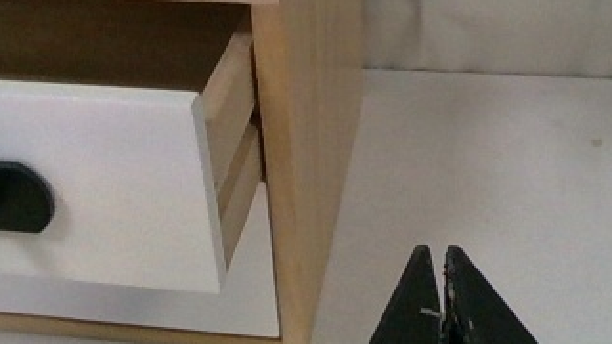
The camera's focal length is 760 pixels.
After a 8 centimetres push forward along its pointing axis, is the end effector still shy of the drawer at (123, 102)?
Yes.
By how much, and which way, is the drawer at (123, 102) off to the side of the gripper? [centimetres]
Left: 7.8 centimetres.
